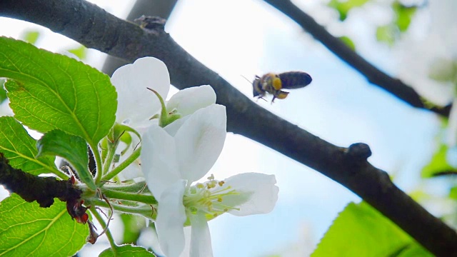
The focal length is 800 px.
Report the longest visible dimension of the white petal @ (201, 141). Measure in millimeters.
~20 mm
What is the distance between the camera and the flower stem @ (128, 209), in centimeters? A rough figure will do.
~20 cm
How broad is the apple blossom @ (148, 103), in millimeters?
~30 mm
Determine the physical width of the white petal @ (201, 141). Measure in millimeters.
~12 mm
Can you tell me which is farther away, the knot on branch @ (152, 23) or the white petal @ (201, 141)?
the knot on branch
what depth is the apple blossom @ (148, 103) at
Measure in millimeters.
~214 mm
